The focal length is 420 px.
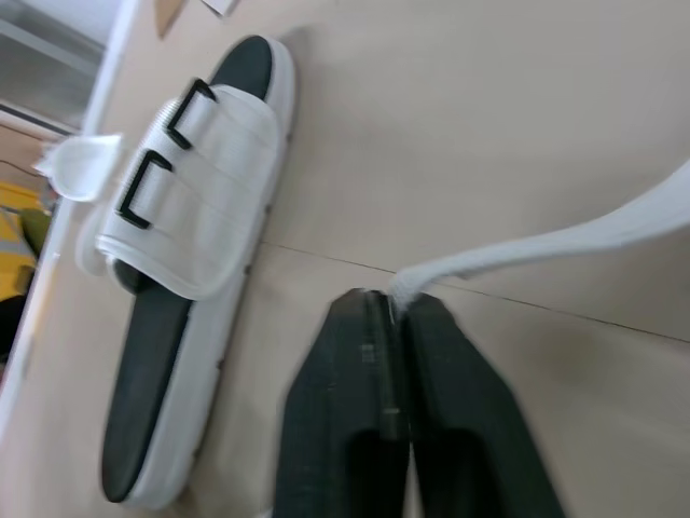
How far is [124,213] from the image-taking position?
177 mm

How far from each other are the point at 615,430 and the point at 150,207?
7.16 inches

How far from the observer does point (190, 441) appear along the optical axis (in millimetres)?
198

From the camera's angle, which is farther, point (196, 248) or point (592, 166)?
point (196, 248)

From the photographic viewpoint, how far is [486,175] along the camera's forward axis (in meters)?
0.135

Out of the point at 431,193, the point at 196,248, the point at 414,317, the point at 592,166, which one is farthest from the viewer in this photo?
the point at 196,248

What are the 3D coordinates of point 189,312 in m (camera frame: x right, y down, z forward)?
(-0.075, 0.024, 0.200)

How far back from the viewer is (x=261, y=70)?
0.222m

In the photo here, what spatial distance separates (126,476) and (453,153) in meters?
0.216

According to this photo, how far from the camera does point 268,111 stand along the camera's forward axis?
0.682ft

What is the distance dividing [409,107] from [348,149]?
1.33 inches

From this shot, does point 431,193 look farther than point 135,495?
No

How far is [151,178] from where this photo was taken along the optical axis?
0.183 metres

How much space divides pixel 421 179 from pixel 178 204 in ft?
0.359

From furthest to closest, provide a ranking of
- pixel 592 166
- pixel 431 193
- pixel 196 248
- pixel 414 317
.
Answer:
pixel 196 248
pixel 431 193
pixel 592 166
pixel 414 317

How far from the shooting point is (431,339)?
7.0 centimetres

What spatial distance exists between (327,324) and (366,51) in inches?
6.51

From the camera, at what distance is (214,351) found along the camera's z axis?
20.4cm

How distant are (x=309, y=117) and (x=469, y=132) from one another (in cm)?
9.9

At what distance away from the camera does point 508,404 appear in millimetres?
63

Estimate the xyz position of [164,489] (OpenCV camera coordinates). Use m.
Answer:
(-0.089, 0.111, 0.203)

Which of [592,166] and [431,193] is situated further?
[431,193]

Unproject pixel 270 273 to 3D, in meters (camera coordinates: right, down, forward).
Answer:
(-0.037, 0.006, 0.207)
